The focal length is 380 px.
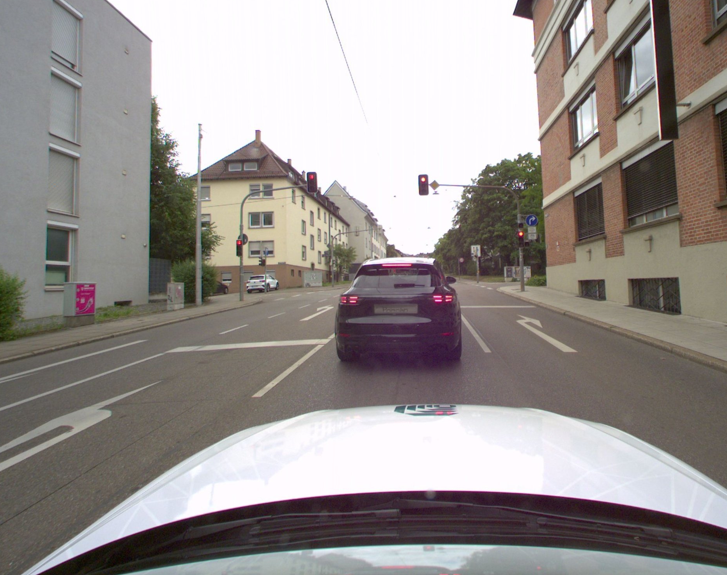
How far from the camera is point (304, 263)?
44.6 m

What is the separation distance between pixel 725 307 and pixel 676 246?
2.00m

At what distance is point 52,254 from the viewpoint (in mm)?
15384

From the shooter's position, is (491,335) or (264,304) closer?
(491,335)

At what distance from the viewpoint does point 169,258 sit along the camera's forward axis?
71.4ft

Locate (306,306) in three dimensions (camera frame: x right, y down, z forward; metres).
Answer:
(-2.27, 0.75, 16.64)

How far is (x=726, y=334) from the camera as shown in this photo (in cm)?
606

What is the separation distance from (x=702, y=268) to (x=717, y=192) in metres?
1.70

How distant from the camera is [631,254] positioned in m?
10.5

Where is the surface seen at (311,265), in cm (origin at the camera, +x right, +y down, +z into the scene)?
(-587, -274, 4692)

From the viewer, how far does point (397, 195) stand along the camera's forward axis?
27.7 metres

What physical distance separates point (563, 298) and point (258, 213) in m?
32.3

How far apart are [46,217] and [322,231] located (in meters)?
38.5

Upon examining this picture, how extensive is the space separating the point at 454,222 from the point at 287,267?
24.5 meters

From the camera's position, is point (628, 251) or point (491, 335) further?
point (628, 251)

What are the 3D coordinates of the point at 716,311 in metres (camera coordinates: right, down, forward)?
(7.76, 0.55, 7.28)

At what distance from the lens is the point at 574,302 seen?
1243cm

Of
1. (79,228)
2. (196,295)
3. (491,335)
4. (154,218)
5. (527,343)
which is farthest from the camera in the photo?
(154,218)

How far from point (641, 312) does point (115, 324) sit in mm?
15374

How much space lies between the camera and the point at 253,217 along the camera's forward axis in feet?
141

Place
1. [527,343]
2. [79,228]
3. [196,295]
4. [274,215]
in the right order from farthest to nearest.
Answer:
[274,215]
[196,295]
[79,228]
[527,343]

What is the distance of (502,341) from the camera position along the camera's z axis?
7.22m

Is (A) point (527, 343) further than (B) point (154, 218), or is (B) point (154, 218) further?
(B) point (154, 218)
